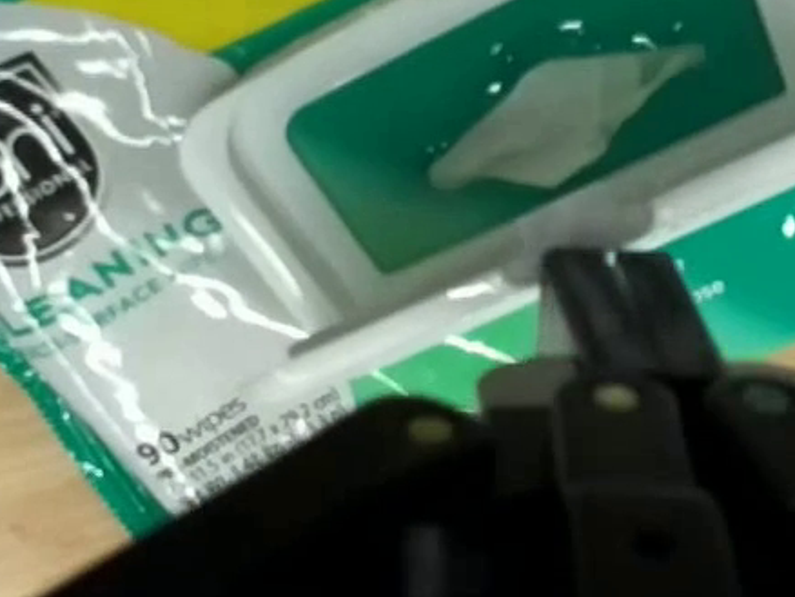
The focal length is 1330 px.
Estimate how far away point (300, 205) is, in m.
0.227
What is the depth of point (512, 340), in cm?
24.1
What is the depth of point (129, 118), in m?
0.216
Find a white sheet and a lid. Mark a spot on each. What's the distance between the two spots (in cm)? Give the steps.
White sheet: pixel (570, 118), depth ≈ 21.5 cm
Lid: pixel (745, 176), depth ≈ 20.7 cm
Gap in the image plane ≈ 2.8 cm
Depth gap = 21.5 - 20.7 = 0.8 cm
Total distance = √(gap in the image plane² + depth gap²) = √(2.8² + 0.8²) = 2.9 cm
